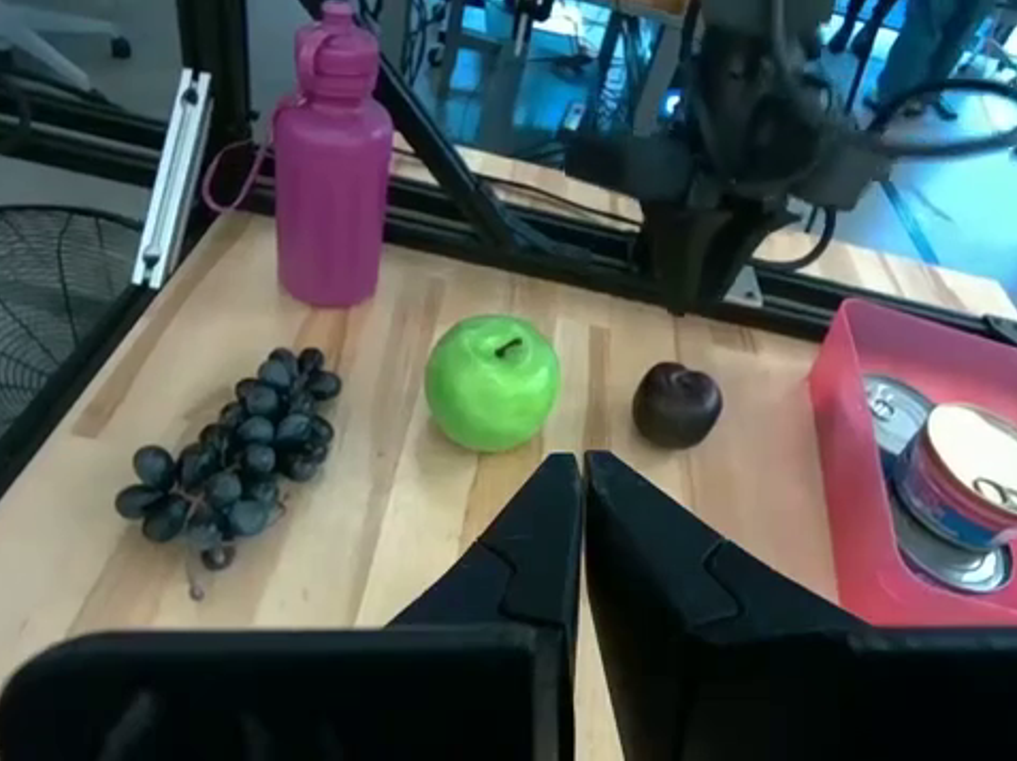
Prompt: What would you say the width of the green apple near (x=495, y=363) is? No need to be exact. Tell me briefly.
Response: To grasp the green apple near (x=495, y=363), the gripper must open about 8 centimetres.

